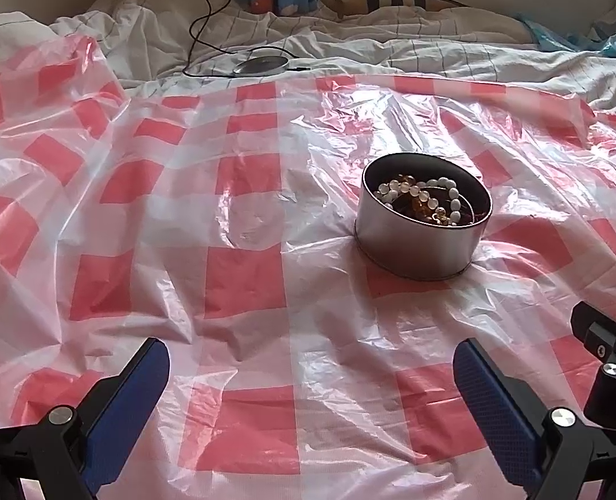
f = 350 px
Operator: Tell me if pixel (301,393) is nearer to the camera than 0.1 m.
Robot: No.
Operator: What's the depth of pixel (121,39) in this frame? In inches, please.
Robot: 19.7 in from the camera.
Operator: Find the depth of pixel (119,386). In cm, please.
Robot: Looks like 8.1 cm.
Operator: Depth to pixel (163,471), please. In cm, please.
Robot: Roughly 13.2 cm.
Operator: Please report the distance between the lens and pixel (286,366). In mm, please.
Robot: Maybe 192 mm.
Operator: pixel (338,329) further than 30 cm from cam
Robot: No.
